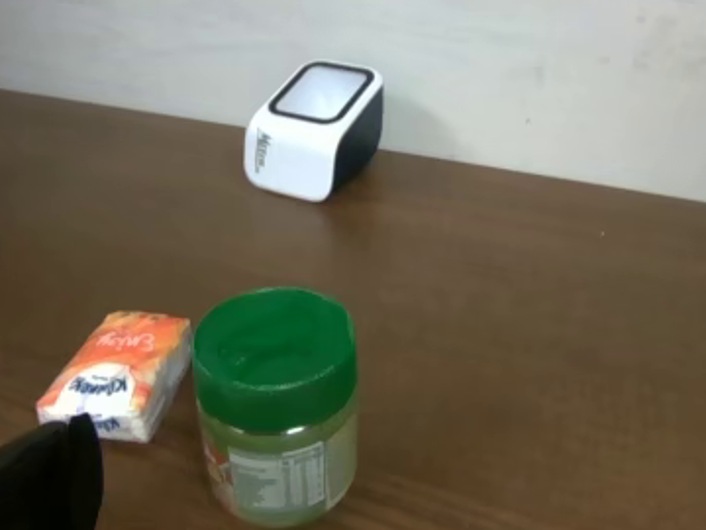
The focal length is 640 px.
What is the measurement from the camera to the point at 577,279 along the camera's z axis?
0.458m

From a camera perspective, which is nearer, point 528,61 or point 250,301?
point 250,301

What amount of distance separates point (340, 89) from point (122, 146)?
24.4 centimetres

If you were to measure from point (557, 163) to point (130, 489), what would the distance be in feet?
1.535

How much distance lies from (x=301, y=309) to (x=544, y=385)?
170 millimetres

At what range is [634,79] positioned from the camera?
53.7cm

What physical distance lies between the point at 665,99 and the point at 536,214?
0.155 metres

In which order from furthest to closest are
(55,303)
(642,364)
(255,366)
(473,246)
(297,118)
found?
(297,118) → (473,246) → (55,303) → (642,364) → (255,366)

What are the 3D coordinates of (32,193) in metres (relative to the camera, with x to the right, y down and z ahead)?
(-0.276, -0.063, 0.567)

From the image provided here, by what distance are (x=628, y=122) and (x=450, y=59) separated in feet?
0.574

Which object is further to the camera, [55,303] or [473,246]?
[473,246]

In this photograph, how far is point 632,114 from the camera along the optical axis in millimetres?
553

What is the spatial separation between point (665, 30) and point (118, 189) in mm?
493

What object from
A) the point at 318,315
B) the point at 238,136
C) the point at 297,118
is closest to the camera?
the point at 318,315

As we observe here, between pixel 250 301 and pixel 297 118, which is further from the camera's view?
pixel 297 118

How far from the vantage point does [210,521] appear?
0.293 m

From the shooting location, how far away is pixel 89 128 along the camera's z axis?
0.702 meters

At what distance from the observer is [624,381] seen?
366 mm

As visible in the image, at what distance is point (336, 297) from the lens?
0.440 m

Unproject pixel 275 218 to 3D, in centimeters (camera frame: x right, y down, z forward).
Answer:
(-6.3, -3.9, 53.3)

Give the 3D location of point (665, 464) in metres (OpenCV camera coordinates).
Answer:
(0.159, 0.101, 0.316)

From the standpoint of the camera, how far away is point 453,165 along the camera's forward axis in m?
0.628

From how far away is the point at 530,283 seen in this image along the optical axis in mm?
455
